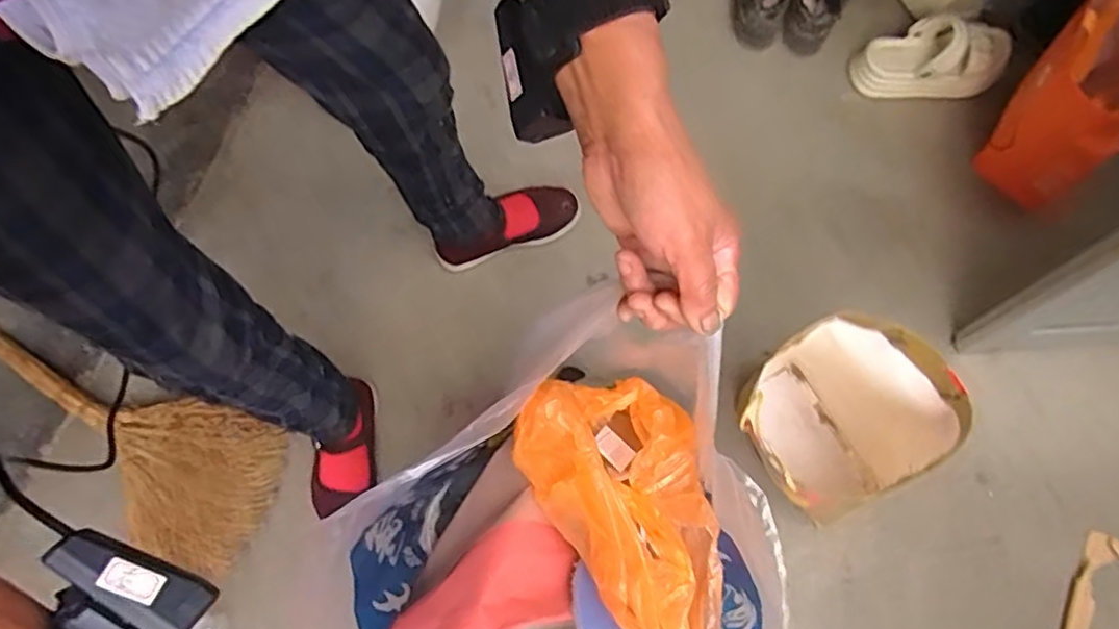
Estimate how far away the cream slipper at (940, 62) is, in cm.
111.2
